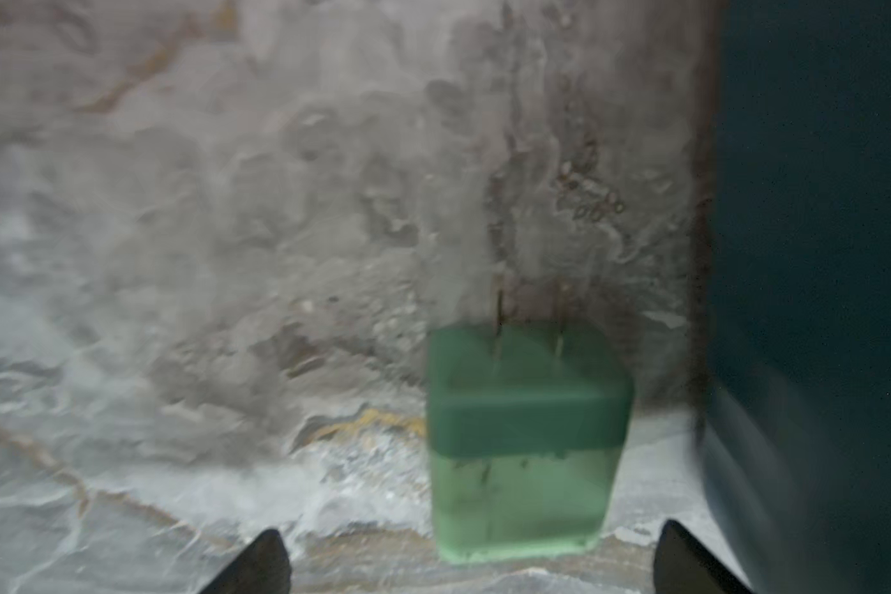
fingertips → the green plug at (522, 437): 30 millimeters
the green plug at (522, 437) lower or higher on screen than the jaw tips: higher
